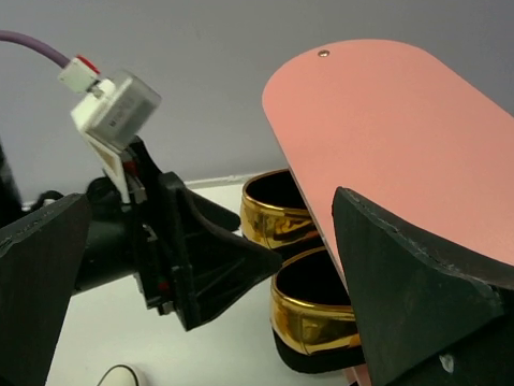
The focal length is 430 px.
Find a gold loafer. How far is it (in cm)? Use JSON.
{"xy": [313, 319], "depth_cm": 33.6}
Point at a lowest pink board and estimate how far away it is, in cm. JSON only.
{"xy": [373, 118], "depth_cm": 36.2}
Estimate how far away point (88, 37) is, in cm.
68.7
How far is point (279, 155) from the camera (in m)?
0.835
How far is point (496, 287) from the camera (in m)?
0.063
